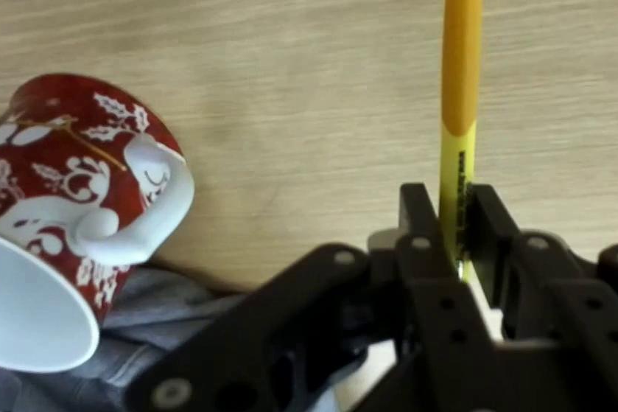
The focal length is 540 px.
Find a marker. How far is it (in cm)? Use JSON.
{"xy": [461, 51], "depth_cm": 14.4}
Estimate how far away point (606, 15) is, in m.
0.195
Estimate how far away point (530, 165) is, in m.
0.239
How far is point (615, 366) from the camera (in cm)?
8.0
